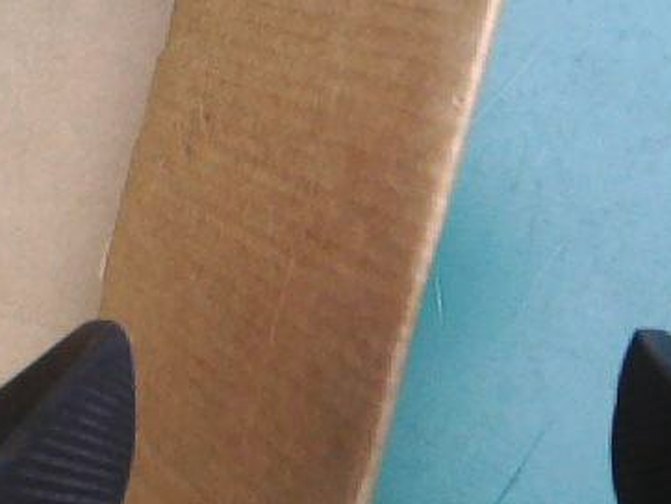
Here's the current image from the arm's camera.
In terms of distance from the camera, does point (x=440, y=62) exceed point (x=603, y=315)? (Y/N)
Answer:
N.
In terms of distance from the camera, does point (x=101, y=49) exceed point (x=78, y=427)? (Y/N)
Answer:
Y.
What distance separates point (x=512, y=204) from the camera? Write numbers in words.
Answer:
Twenty-five centimetres.
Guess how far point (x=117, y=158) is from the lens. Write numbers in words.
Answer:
Twenty-five centimetres.
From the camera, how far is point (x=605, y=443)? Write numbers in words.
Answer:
Twenty-six centimetres.
